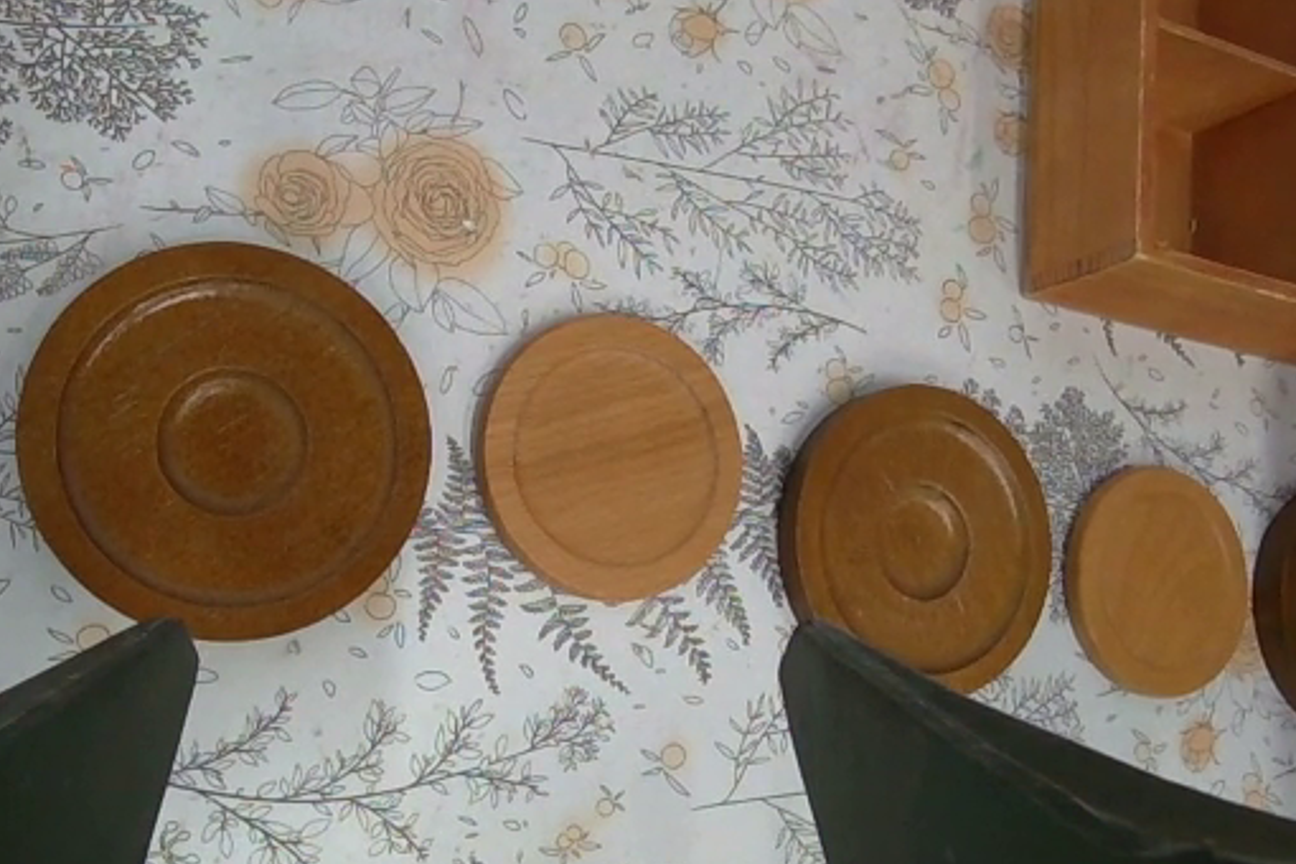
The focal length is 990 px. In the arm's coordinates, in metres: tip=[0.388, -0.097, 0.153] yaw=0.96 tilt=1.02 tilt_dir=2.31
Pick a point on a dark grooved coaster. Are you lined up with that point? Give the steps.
Dark grooved coaster: at (219, 435)
Where the gripper would land if lowered straight down: (328, 633)
Offset right in the picture: about -0.031 m
Offset up in the picture: about 0.054 m
Picture right, in the arm's axes = (cos(yaw), sin(yaw)) = (cos(0.96), sin(0.96)) = (0.574, 0.819)
Picture up, in the arm's axes = (-sin(yaw), cos(yaw)) = (-0.819, 0.574)
Move = offset right * picture right + offset up * picture up = -0.031 * (0.574, 0.819) + 0.054 * (-0.819, 0.574) = (-0.062, 0.006) m
New position = tip + move = (0.388, -0.097) + (-0.062, 0.006) = (0.326, -0.091) m
Length of the move = sqrt((-0.062)^2 + 0.006^2) = 0.062 m
Lined up (within 0.02 m)? 0.062 >= 0.02, so no
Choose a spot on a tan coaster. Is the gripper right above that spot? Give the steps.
Tan coaster: at (606, 458)
Where the gripper would land if lowered straight down: (328, 633)
Offset right in the picture: about 0.083 m
Offset up in the picture: about 0.054 m
Picture right, in the arm's axes = (cos(yaw), sin(yaw)) = (cos(0.96), sin(0.96)) = (0.574, 0.819)
Picture up, in the arm's axes = (-sin(yaw), cos(yaw)) = (-0.819, 0.574)
Move = offset right * picture right + offset up * picture up = 0.083 * (0.574, 0.819) + 0.054 * (-0.819, 0.574) = (0.003, 0.099) m
New position = tip + move = (0.388, -0.097) + (0.003, 0.099) = (0.391, 0.002) m
Length of the move = sqrt(0.003^2 + 0.099^2) = 0.099 m
Lined up (within 0.02 m)? 0.099 >= 0.02, so no
